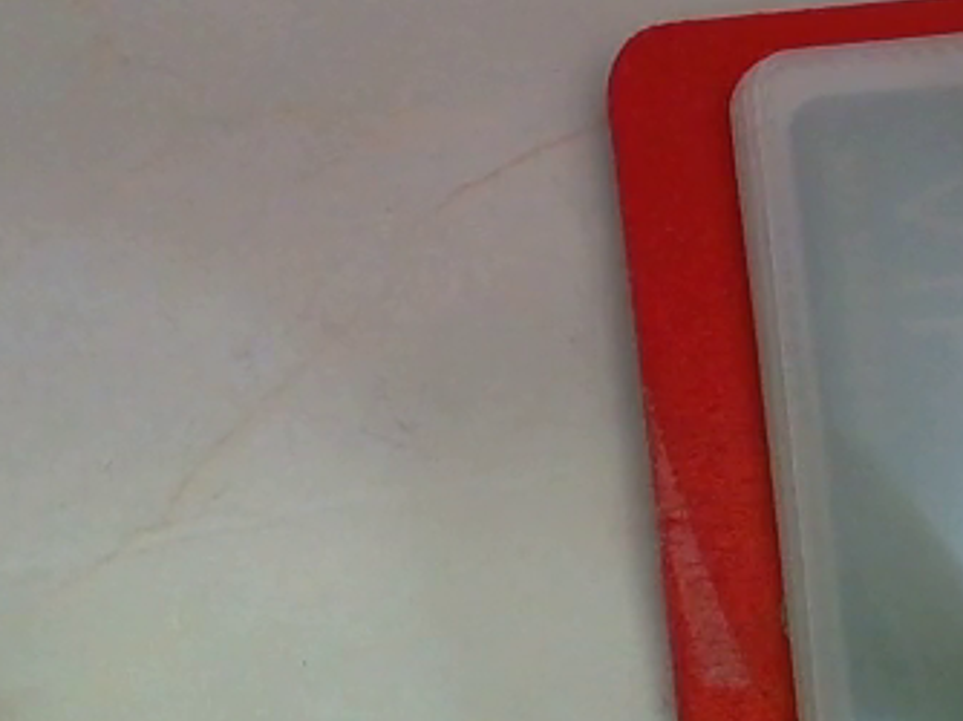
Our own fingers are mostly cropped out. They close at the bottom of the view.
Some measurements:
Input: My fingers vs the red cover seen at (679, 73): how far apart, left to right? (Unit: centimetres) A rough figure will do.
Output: Right 2 centimetres
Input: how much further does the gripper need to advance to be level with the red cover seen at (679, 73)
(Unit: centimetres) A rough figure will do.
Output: 4 centimetres
